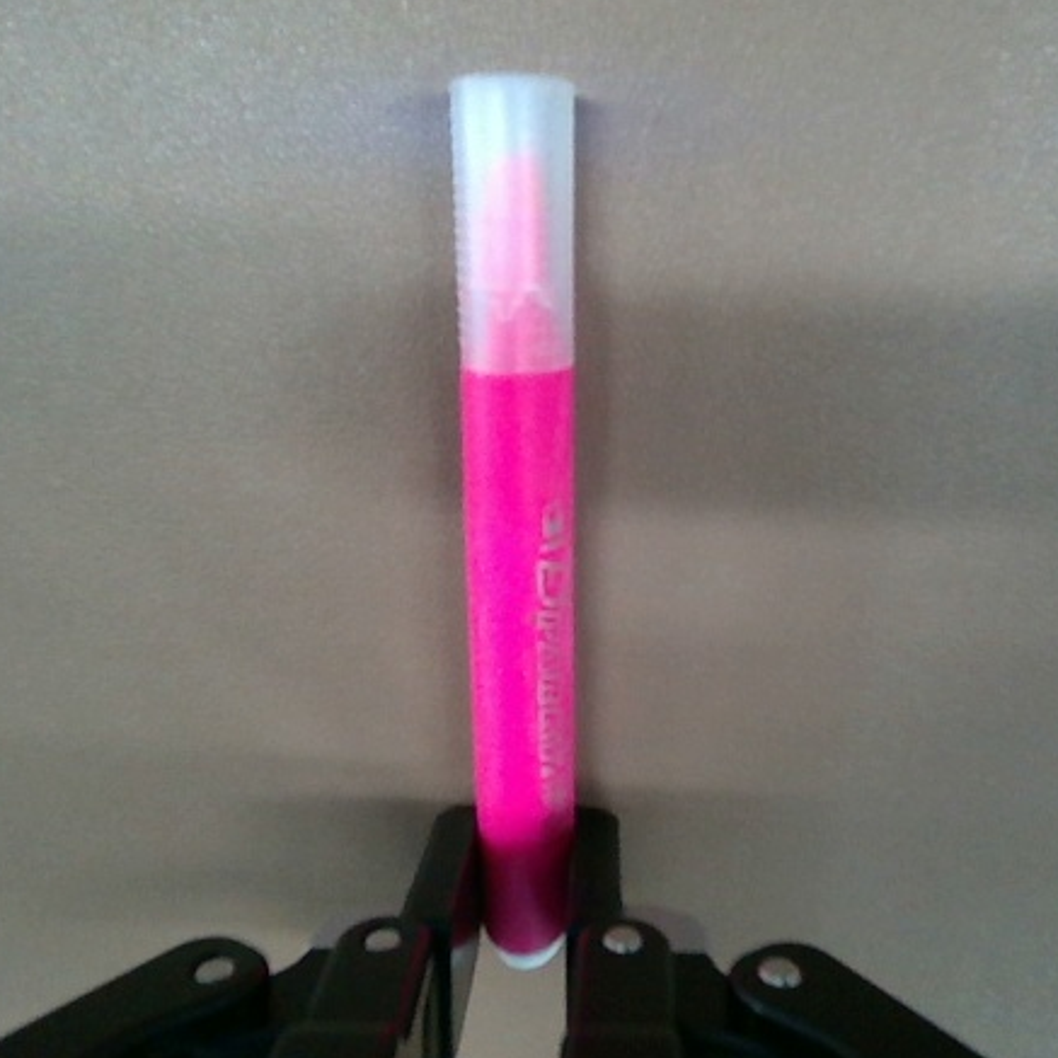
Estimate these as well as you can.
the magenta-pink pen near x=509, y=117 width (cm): 1.4
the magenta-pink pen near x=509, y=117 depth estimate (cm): 11.2
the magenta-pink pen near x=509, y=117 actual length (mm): 129
